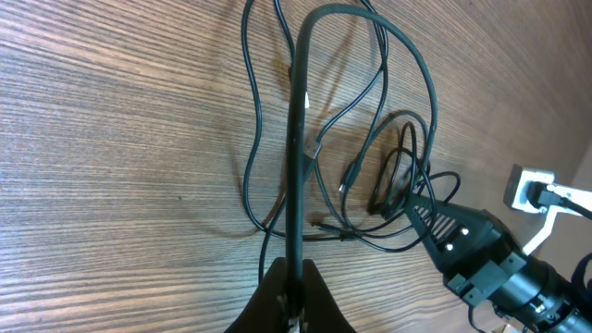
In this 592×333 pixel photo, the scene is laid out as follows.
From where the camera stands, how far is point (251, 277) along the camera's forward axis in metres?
0.26

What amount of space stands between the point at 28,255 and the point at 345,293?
289mm

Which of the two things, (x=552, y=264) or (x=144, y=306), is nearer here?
(x=144, y=306)

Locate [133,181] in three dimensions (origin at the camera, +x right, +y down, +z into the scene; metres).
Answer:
(-0.099, 0.009, 0.181)

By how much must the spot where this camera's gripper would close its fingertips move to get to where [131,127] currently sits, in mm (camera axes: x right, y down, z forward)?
(-94, -57, 76)

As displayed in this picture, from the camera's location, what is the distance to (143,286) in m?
0.21

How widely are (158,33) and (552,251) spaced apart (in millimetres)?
1001

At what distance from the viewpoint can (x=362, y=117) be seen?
0.890 ft

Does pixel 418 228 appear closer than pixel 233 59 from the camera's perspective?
No

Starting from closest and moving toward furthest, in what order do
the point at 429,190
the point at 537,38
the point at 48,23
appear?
the point at 48,23
the point at 429,190
the point at 537,38

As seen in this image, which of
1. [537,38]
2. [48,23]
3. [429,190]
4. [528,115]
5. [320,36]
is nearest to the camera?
[48,23]

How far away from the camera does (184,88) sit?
0.18 metres

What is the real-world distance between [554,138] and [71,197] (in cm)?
75.6

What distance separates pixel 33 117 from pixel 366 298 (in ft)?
1.20

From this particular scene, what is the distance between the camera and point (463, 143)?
0.39 m

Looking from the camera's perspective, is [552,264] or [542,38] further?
[552,264]

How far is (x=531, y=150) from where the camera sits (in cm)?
53.0

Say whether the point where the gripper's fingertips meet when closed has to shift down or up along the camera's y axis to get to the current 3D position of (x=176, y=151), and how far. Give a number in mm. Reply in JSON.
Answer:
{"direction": "up", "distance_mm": 44}

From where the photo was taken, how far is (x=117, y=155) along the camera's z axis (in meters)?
0.17

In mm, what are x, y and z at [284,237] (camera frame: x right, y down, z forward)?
(-11, 61, 264)

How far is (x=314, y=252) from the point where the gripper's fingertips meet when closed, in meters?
0.20

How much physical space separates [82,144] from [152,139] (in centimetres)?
3.5

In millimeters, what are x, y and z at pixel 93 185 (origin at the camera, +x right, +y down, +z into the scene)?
(-116, 10, 170)

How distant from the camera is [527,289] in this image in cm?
25.2

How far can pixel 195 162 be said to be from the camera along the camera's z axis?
0.20 m

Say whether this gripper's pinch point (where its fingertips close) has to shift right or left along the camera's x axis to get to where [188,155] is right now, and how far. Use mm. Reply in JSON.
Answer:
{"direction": "left", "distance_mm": 69}
